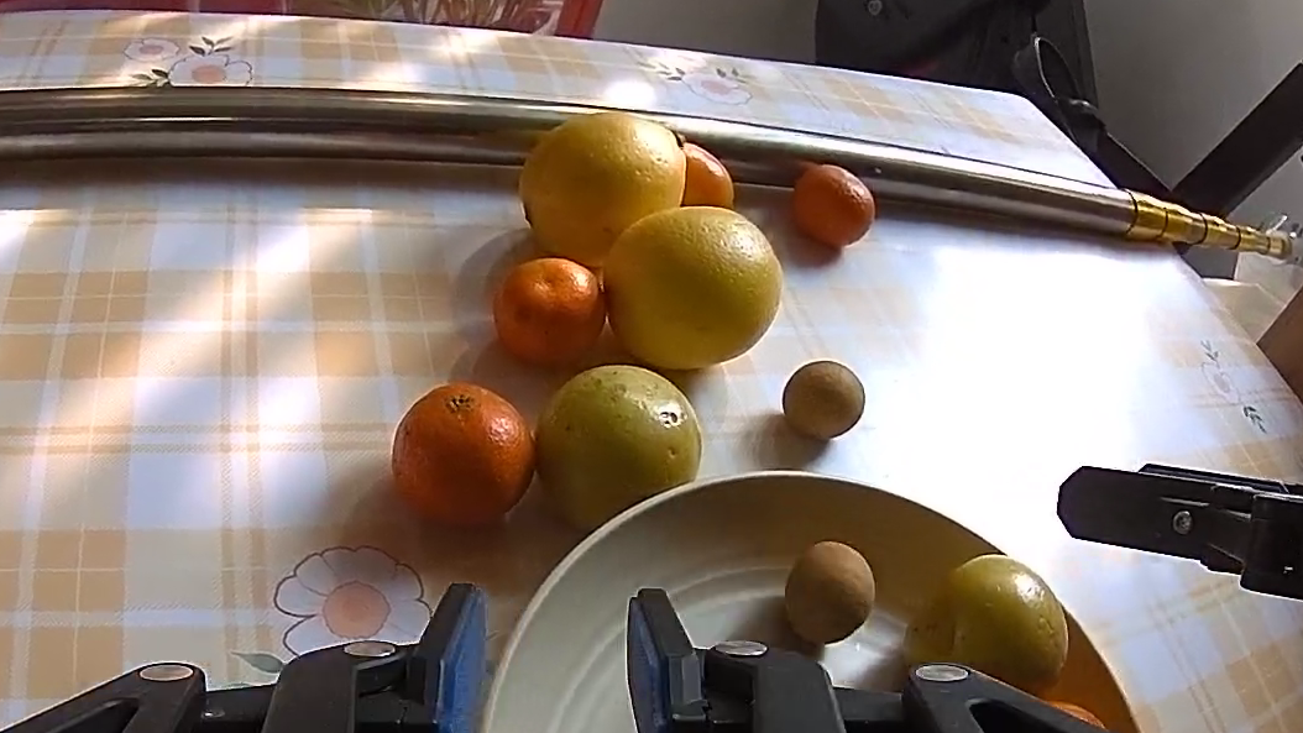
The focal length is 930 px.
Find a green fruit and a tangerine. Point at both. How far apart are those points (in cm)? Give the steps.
Green fruit: pixel (618, 444), depth ≈ 24.2 cm
Tangerine: pixel (464, 469), depth ≈ 23.4 cm
Offset in the image plane ≈ 4.0 cm
Depth offset = 24.2 - 23.4 = 0.8 cm
Total distance = √(offset in the image plane² + depth offset²) = √(4.0² + 0.8²) = 4.1 cm
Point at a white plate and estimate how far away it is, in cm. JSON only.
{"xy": [692, 499], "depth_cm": 24.3}
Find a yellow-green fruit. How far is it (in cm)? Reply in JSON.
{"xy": [1001, 623], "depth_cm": 21.7}
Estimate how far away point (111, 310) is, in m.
0.274
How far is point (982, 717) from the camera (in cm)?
8.4
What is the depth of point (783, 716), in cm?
8.6
